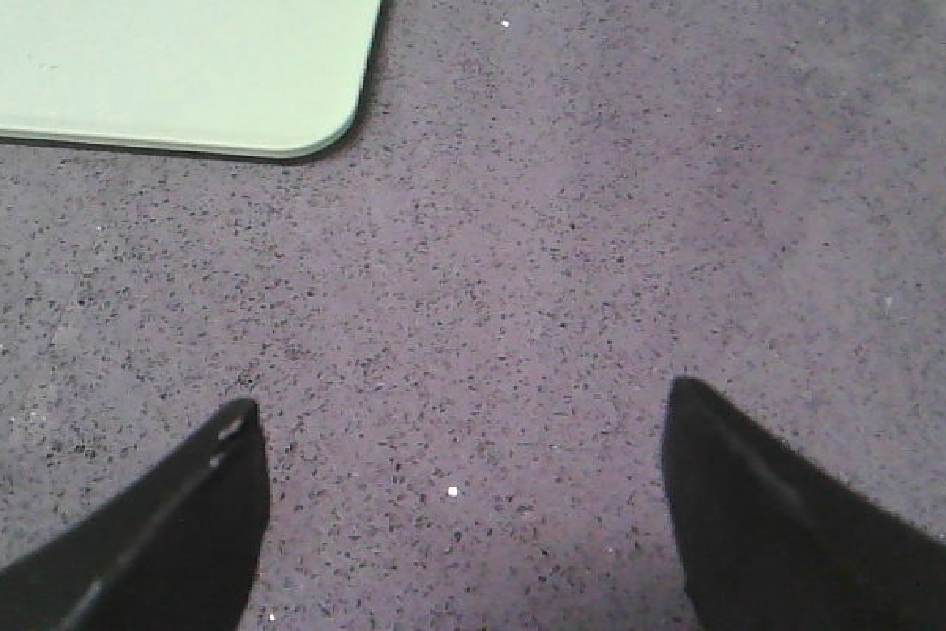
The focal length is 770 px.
Q1. What's the approach distance from the fingertips to the green tray at 175,11 in m? Tell me briefly.
A1. Still 0.355 metres.

Q2. wrist cam: the green tray at 175,11 above or below the jaws' center line, how far
Report lengths in m. Tell me briefly.
A2. Nudge it 0.034 metres up.

Q3. I'm aiming for the green tray at 175,11: left or right from here? Tell me briefly.
A3. For the green tray at 175,11, it's left.

